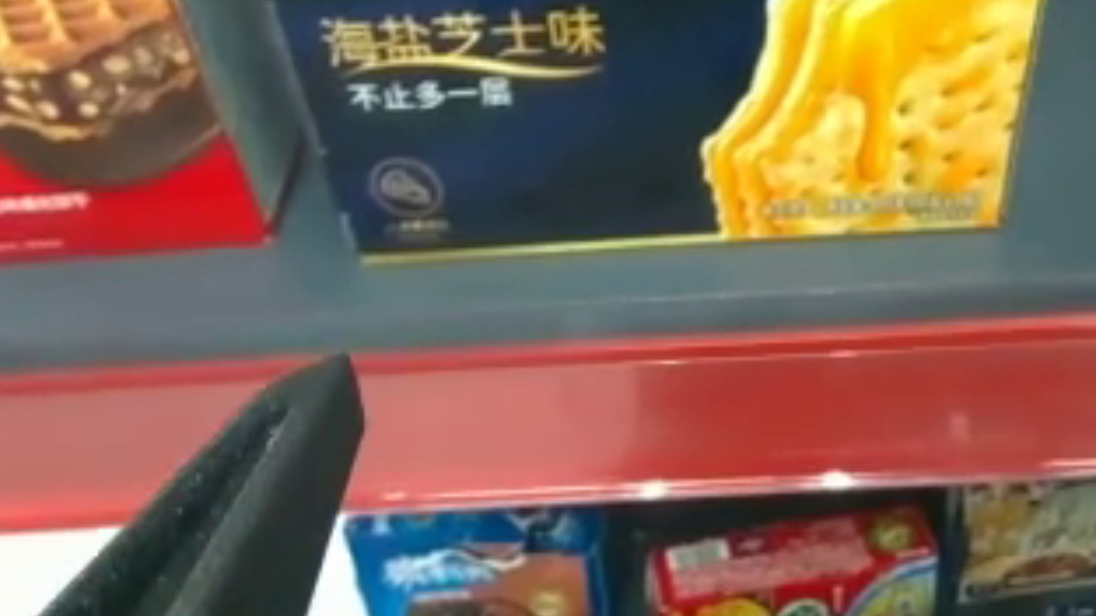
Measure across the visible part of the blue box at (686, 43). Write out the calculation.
Physical span ≈ 15.5 cm
Endpoints: (288, 43), (1034, 43)
Apparent span = 1034 − 288 = 746 px
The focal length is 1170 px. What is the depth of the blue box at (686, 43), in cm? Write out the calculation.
Depth = focal length × physical span / apparent span = 1170 × 15.5 / 746 = 24.3 cm
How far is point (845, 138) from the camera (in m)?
0.262
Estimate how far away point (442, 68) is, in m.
0.243
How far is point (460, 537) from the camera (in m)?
0.618
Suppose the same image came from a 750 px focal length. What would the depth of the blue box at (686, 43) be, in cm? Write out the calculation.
Depth = focal length × physical span / apparent span = 750 × 15.5 / 746 = 15.6 cm
